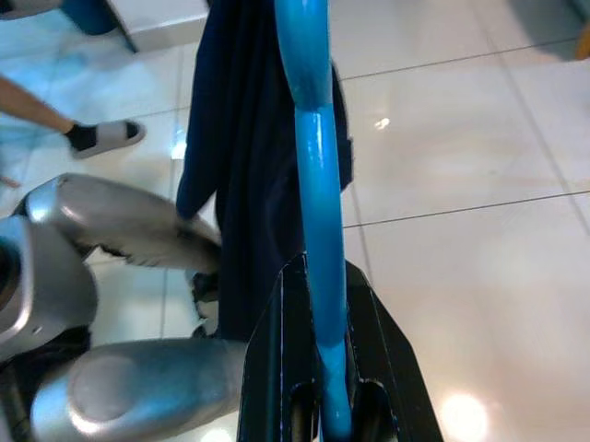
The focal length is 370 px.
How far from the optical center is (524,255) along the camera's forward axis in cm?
90.2

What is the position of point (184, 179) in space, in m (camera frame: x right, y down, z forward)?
(-0.104, -0.034, 0.348)

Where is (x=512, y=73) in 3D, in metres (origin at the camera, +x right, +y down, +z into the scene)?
(0.667, -0.440, 1.150)

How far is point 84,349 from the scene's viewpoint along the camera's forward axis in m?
0.335

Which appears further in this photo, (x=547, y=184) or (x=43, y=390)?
(x=547, y=184)

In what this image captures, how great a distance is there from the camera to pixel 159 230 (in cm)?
47.0

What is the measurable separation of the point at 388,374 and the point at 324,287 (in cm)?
1.9

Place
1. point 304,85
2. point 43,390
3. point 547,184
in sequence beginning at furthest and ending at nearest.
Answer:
point 547,184, point 43,390, point 304,85

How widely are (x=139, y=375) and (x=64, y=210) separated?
0.177m

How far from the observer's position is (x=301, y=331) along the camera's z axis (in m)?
0.072

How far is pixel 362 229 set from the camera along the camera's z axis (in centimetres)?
102.5

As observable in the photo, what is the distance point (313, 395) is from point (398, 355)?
1.7 centimetres

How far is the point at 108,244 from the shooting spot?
42.0cm

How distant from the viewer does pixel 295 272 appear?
8.4cm

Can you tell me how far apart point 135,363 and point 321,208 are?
31.1 centimetres

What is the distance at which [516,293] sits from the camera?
0.869 metres

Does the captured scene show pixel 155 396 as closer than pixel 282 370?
No

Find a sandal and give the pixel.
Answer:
(106, 139)
